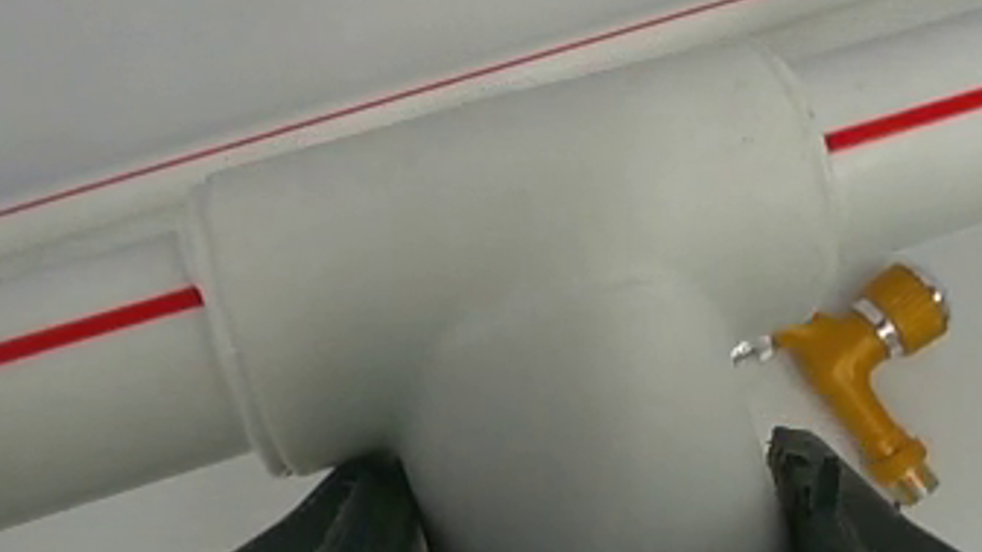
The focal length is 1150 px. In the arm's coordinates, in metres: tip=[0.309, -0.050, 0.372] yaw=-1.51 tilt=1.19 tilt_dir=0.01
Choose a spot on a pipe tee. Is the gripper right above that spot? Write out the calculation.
Pipe tee: at (524, 287)
Going straight down, the gripper lands at: (602, 447)
Offset right in the image: about -0.012 m
Offset up in the image: about 0.007 m
Image right, in the arm's axes = (cos(yaw), sin(yaw)) = (cos(-1.51), sin(-1.51)) = (0.061, -0.998)
Image up, in the arm's axes = (-sin(yaw), cos(yaw)) = (0.998, 0.061)
Move = offset right * image right + offset up * image up = -0.012 * (0.061, -0.998) + 0.007 * (0.998, 0.061) = (0.006, 0.012) m
New position = tip + move = (0.309, -0.050) + (0.006, 0.012) = (0.315, -0.038) m
Length of the move = sqrt(0.006^2 + 0.012^2) = 0.013 m
Lined up (within 0.02 m)? 0.013 < 0.02, so yes
